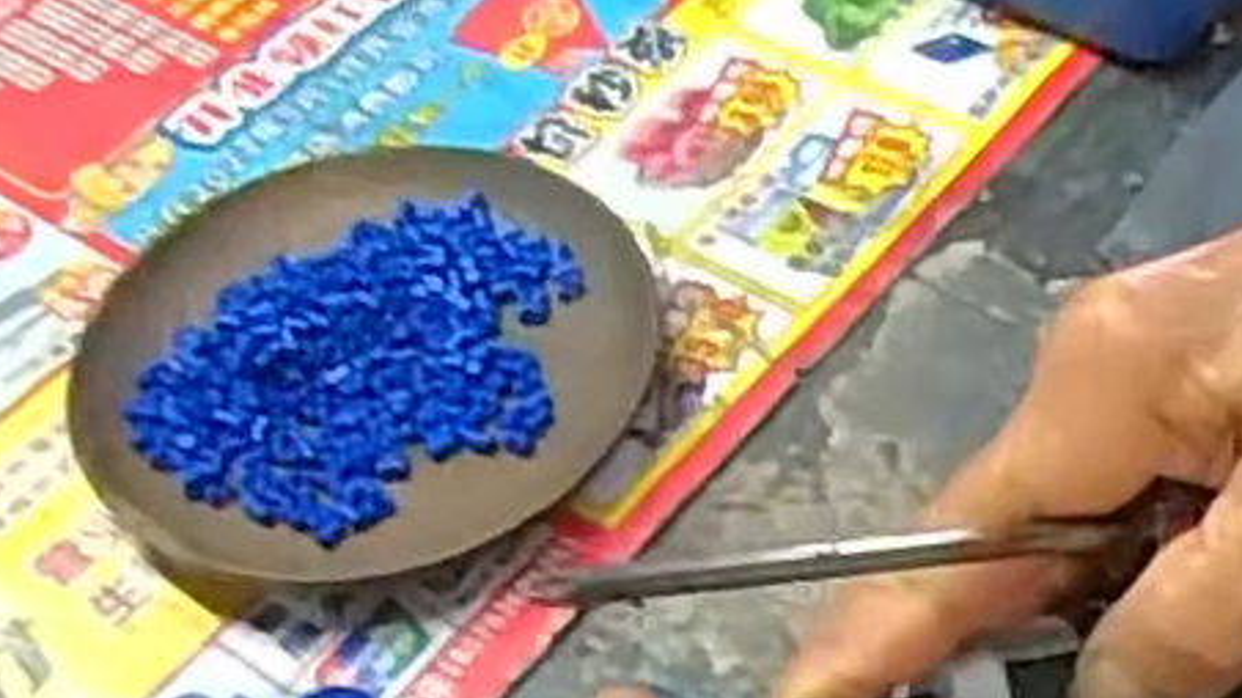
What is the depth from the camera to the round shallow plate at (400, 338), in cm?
37.8
